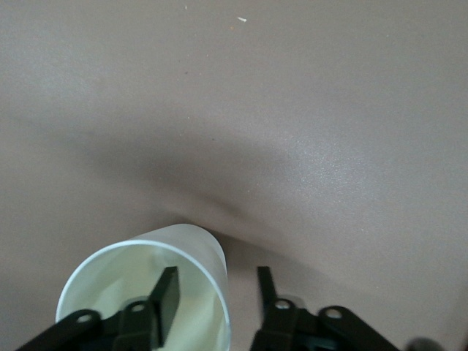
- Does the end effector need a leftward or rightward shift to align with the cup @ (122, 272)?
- Left.
